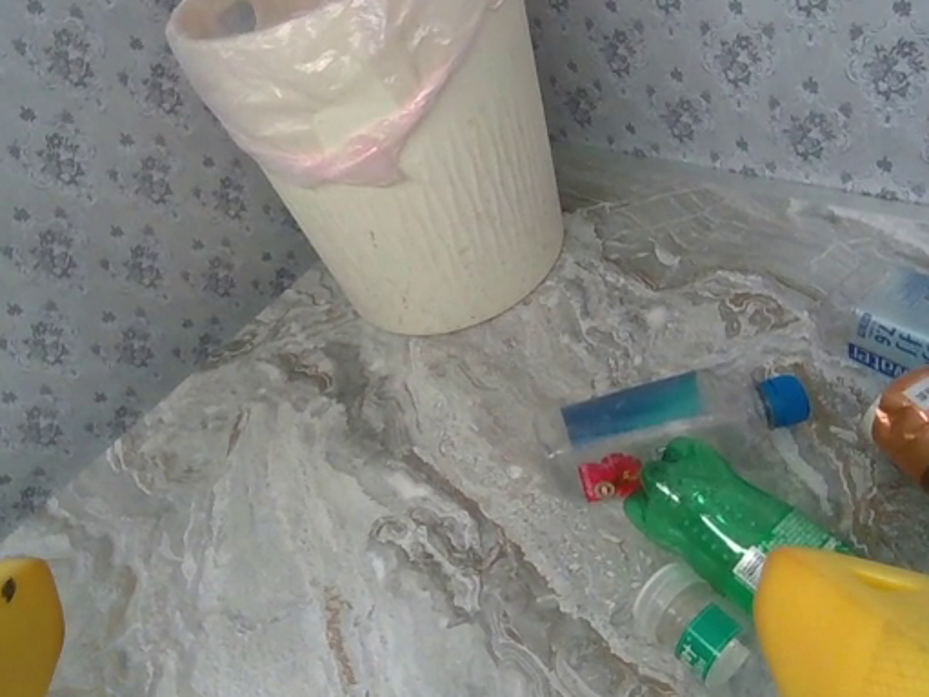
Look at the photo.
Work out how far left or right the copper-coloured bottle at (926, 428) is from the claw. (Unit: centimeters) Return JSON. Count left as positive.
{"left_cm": -27.3}
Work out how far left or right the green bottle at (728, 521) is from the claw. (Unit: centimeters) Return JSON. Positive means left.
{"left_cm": -16.9}
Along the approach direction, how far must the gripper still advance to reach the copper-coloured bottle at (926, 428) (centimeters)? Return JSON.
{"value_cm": 23.6}
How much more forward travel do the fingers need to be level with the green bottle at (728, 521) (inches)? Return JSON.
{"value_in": 8.5}
